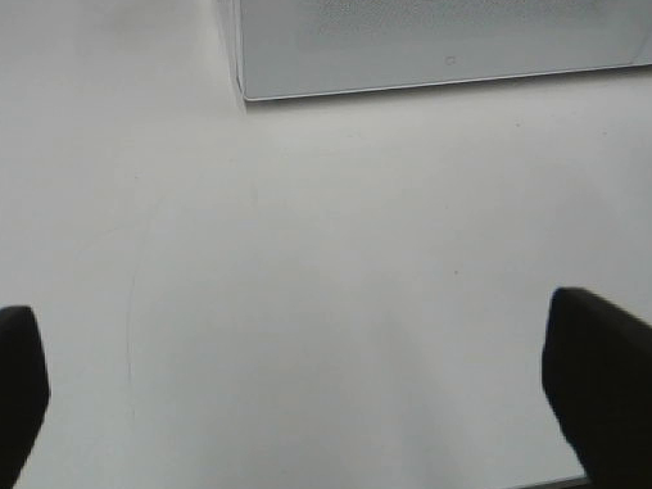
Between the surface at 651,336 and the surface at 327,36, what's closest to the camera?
the surface at 651,336
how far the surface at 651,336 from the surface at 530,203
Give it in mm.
360 mm
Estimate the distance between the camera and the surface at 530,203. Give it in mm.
447 mm
